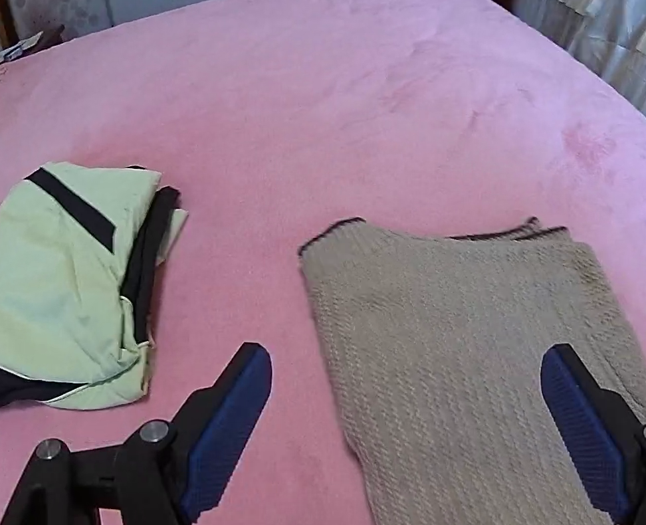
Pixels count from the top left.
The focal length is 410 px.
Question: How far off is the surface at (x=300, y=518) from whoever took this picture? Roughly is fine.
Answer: 0.27 m

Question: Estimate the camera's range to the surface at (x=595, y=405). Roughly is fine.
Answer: 0.07 m

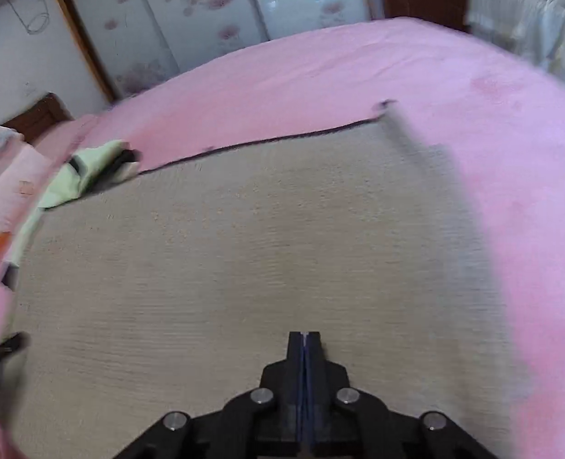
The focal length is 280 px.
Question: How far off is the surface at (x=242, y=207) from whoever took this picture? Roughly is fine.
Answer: 0.21 m

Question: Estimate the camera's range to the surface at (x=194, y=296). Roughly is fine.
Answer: 0.17 m

